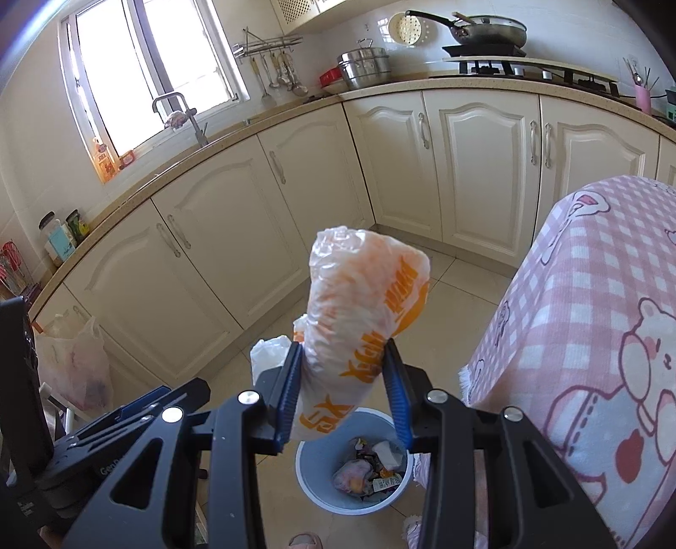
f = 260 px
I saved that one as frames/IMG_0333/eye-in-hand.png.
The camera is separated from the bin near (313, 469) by 48.9 centimetres.
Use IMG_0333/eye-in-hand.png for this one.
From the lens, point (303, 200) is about 103.0 centimetres away.
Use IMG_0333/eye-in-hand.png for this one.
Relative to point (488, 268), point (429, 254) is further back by 19.2 centimetres.
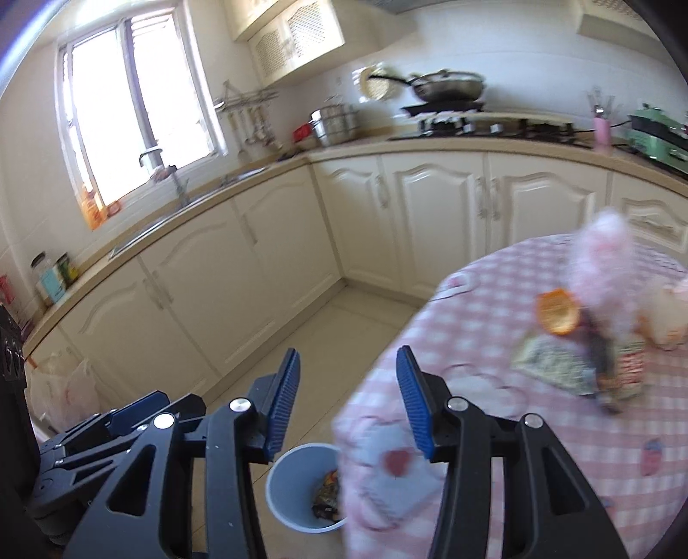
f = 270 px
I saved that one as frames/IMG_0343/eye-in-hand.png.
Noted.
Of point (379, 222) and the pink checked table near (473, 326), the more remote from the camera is point (379, 222).
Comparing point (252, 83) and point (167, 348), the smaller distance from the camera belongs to point (167, 348).
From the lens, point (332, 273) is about 147.6 centimetres away.
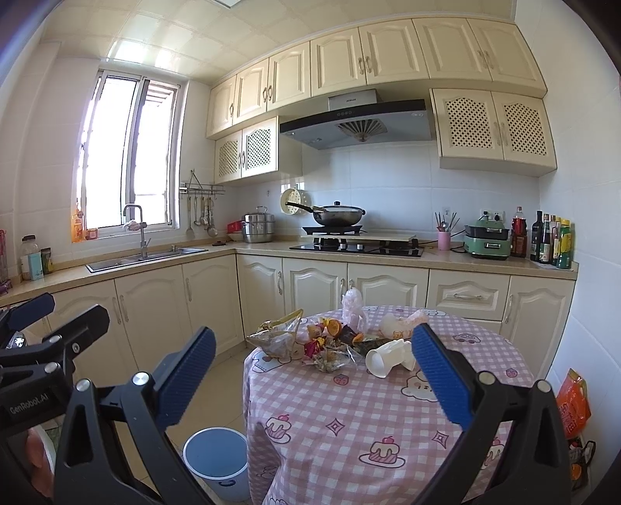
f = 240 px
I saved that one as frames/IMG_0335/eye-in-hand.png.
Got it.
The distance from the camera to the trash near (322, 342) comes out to 44.6 centimetres.
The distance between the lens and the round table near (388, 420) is 26.6 centimetres.
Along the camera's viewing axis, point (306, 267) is 132.4 centimetres out.
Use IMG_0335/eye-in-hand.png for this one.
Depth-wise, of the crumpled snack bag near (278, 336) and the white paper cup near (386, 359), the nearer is the white paper cup.
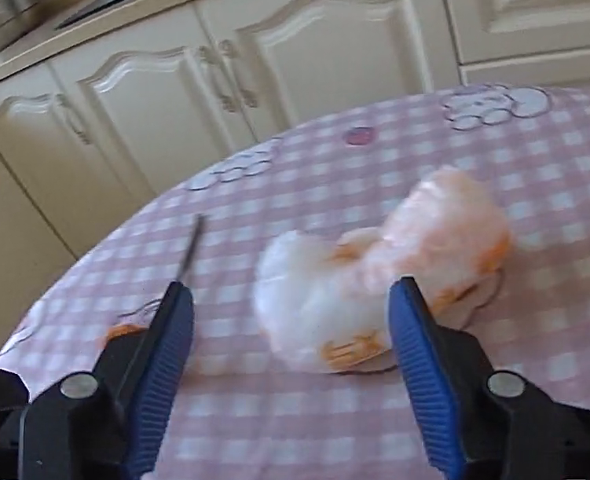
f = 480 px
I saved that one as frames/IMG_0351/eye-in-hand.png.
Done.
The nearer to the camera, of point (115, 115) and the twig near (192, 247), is the twig near (192, 247).
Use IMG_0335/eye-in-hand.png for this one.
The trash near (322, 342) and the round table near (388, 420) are 20.9 centimetres apart.
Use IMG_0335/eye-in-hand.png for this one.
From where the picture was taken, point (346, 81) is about 114.8 centimetres away.
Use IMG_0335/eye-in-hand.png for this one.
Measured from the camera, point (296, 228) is 199.6 centimetres away.
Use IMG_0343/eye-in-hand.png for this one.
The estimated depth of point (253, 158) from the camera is 148.7 centimetres.
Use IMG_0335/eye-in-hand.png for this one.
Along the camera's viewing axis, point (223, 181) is 194.8 centimetres out.
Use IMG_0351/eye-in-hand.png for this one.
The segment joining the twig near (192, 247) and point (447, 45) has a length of 57.7 centimetres.
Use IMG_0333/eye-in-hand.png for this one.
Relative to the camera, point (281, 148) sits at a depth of 86.6 centimetres.
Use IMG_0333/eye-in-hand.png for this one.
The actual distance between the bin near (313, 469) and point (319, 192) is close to 100.1 centimetres.
